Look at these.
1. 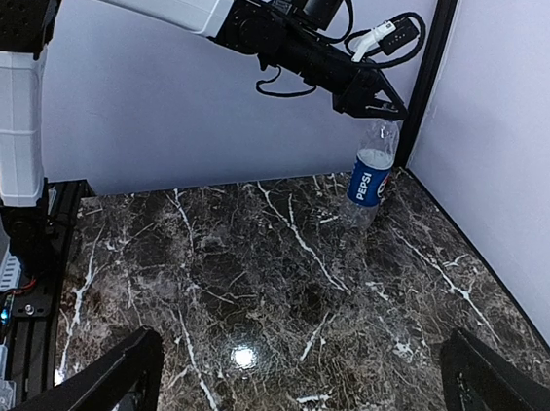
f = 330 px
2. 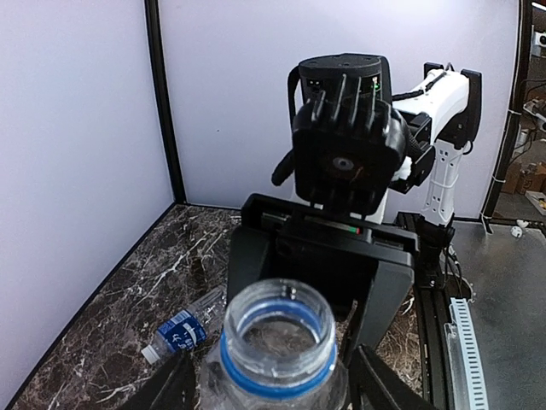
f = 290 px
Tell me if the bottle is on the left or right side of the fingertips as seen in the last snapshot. left
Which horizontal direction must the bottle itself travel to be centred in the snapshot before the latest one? left
